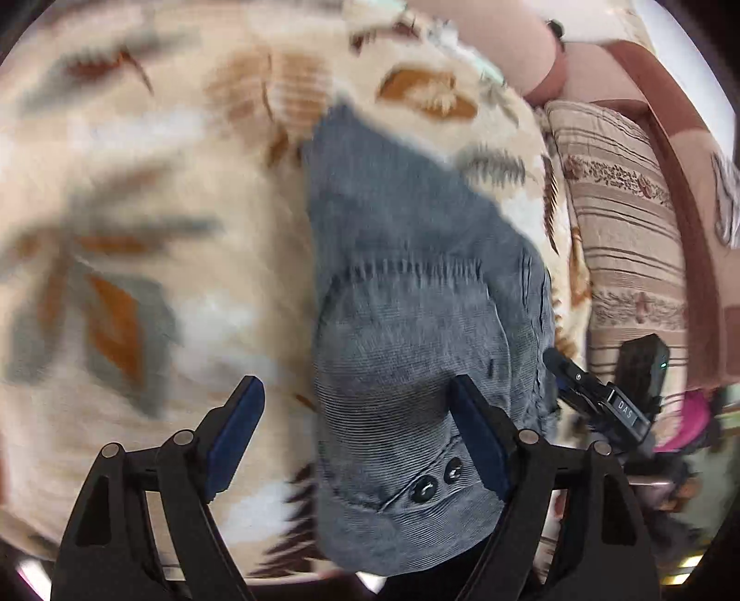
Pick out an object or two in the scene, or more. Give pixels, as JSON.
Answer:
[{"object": "striped cushion", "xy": [634, 241]}, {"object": "pants", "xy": [416, 352]}]

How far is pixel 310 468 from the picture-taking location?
13.6 centimetres

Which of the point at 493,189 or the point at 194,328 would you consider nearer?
the point at 194,328

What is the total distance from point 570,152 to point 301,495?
0.648m

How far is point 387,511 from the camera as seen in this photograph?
0.100 metres

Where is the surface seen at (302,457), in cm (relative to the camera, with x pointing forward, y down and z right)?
(13.4, 8.1, -2.9)

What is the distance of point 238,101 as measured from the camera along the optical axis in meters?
0.147

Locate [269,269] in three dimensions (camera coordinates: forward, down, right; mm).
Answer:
(144, -18, -45)

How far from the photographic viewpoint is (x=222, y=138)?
0.139 m

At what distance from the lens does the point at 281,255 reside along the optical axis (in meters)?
0.148

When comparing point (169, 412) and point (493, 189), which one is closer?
point (169, 412)

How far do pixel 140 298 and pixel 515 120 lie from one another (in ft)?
1.824

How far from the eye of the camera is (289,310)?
0.145 m

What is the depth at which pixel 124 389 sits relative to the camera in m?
0.096

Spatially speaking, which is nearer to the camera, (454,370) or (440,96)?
(454,370)

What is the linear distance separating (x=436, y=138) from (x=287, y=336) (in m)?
0.229

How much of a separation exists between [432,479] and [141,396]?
0.138 m

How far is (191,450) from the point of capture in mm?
63
